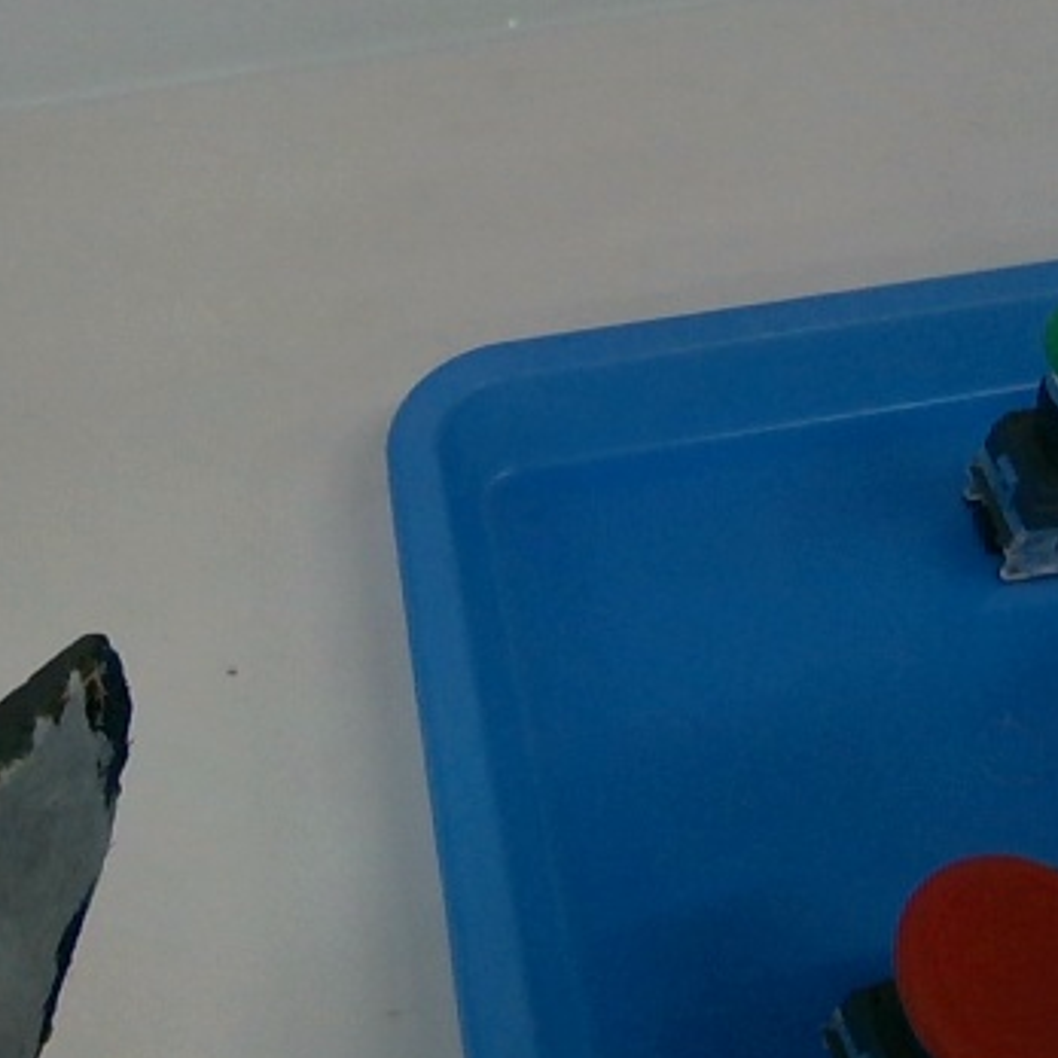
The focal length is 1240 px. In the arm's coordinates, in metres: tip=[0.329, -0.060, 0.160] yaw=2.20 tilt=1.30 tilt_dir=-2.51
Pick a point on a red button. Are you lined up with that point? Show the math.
Red button: pixel (1019, 977)
Going straight down, the gripper lands: below the image
Offset right in the image ≈ 0.061 m
Offset up in the image ≈ 0.011 m
Image right, in the arm's axes = (cos(yaw), sin(yaw)) = (cos(2.20), sin(2.20)) = (-0.589, 0.808)
Image up, in the arm's axes = (-sin(yaw), cos(yaw)) = (-0.808, -0.589)
Move = offset right × image right + offset up × image up = 0.061 × (-0.589, 0.808) + 0.011 × (-0.808, -0.589) = (-0.045, 0.043) m
Target = tip + move = (0.329, -0.060) + (-0.045, 0.043) = (0.284, -0.017) m
Distance to move = √((-0.045)² + 0.043²) = 0.062 m
Lined up (within 0.02 m)? 0.062 ≥ 0.02, so no
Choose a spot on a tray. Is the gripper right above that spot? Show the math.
Tray: pixel (736, 684)
Going straight down, the gripper lands: below the image
Offset right in the image ≈ 0.036 m
Offset up in the image ≈ 0.105 m
Image right, in the arm's axes = (cos(yaw), sin(yaw)) = (cos(2.20), sin(2.20)) = (-0.589, 0.808)
Image up, in the arm's axes = (-sin(yaw), cos(yaw)) = (-0.808, -0.589)
Move = offset right × image right + offset up × image up = 0.036 × (-0.589, 0.808) + 0.105 × (-0.808, -0.589) = (-0.106, -0.033) m
Target = tip + move = (0.329, -0.060) + (-0.106, -0.033) = (0.223, -0.093) m
Distance to move = √((-0.106)² + (-0.033)²) = 0.111 m
Lined up (within 0.02 m)? 0.111 ≥ 0.02, so no
